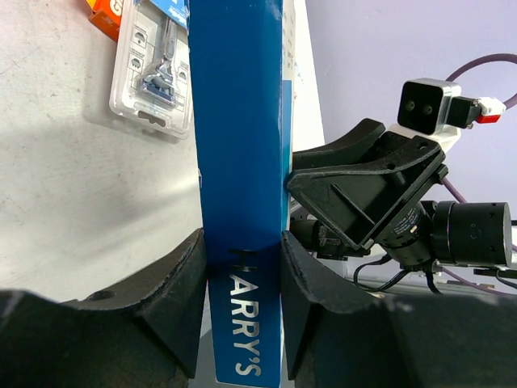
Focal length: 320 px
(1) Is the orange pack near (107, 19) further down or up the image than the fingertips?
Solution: Up.
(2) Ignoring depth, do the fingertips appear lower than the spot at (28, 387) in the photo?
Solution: No.
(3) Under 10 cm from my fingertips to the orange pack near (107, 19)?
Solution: No.
